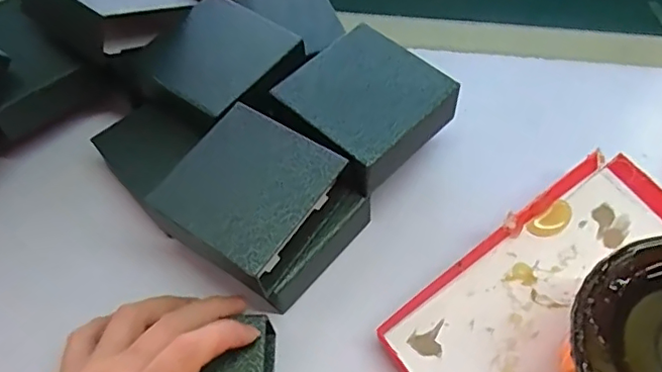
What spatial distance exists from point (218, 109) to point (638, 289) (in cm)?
26.7

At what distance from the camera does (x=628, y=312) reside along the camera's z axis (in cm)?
28.2

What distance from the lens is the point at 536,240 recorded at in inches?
14.58

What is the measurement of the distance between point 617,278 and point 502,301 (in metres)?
0.084

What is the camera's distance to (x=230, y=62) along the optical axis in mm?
394

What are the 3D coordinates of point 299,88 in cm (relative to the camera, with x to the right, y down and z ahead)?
(-2.1, -6.6, 38.2)

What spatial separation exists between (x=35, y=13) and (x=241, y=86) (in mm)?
164

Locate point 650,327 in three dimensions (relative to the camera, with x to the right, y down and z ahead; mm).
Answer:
(156, 69, 277)

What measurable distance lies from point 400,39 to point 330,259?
0.675ft

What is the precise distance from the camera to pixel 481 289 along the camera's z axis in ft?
1.176

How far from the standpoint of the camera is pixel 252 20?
416 mm

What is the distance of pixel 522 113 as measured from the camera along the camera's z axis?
0.440 metres

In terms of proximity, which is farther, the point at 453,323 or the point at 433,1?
the point at 433,1

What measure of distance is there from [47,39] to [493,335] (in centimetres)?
36.8

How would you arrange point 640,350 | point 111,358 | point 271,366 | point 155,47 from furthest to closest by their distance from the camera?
point 155,47
point 271,366
point 111,358
point 640,350

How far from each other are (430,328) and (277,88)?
0.607 ft

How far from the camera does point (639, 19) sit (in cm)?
50.6

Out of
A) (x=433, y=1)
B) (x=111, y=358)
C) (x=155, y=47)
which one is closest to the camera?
(x=111, y=358)

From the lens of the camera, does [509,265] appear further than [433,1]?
No

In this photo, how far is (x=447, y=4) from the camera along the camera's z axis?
535mm

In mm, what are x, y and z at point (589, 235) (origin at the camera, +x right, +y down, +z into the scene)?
(169, 32, 370)

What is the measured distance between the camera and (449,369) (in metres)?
0.340

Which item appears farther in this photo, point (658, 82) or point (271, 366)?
point (658, 82)
